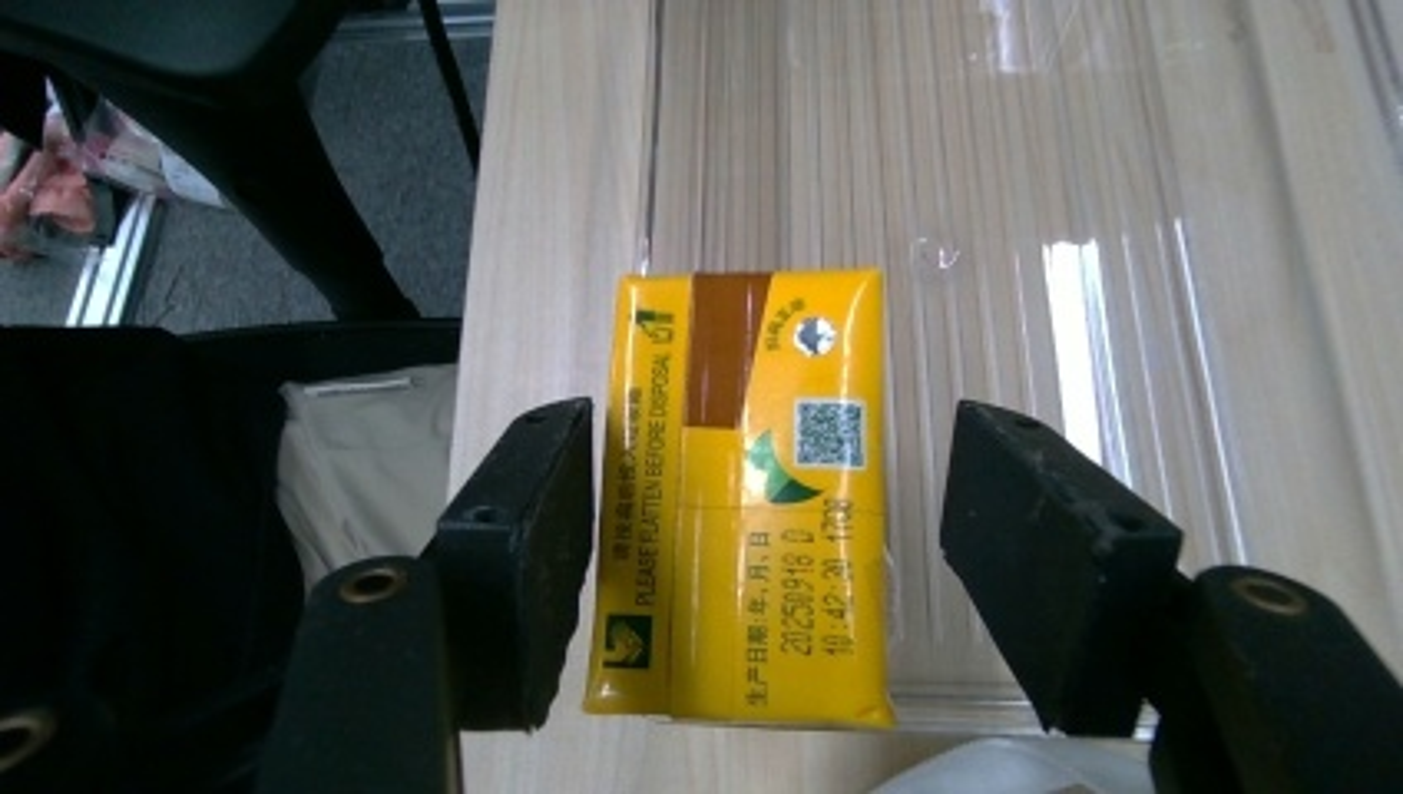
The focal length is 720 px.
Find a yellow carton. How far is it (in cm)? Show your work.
Position in the image: (742, 590)
Edges: (739, 276), (739, 719)
Size in the image = 719 - 276 = 443 px
Real size ≈ 6.1 cm
Distance from the camera = focal length * real size / size in the image = 720 * 6.1 / 443 = 9.9 cm
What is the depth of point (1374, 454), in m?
0.20
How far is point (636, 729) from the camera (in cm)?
19.6
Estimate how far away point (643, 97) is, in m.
0.26
